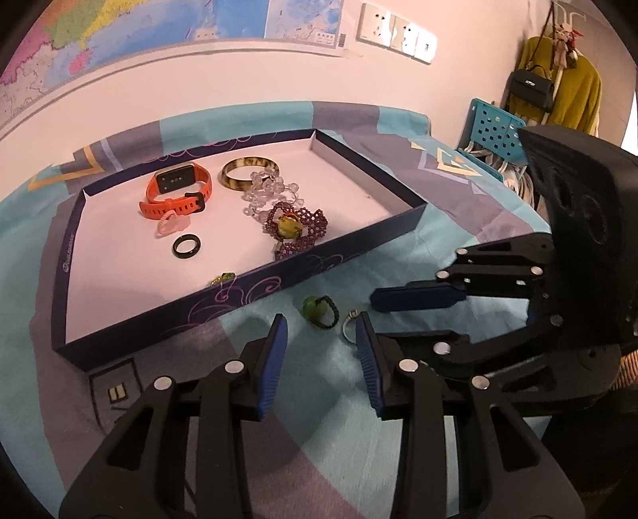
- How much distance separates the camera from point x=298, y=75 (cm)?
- 32.6 centimetres
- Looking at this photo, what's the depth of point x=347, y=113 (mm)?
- 412 millimetres
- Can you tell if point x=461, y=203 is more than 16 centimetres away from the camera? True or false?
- true
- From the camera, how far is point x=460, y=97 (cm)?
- 57.6 centimetres
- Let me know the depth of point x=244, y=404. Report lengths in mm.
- 64 millimetres
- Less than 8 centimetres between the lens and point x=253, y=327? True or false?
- false
